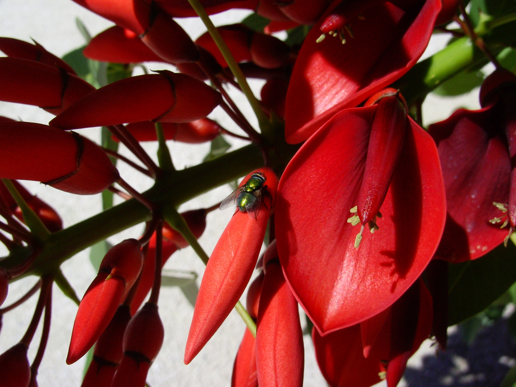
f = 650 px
Lengthwise, the red flower at pixel <374, 192> comes in at around 4.9 centimeters.
The width across the red flower at pixel <374, 192> works out to 3.4 centimeters.
The longest measurement of the green stem at pixel <203, 256> is around 3.7 centimeters.
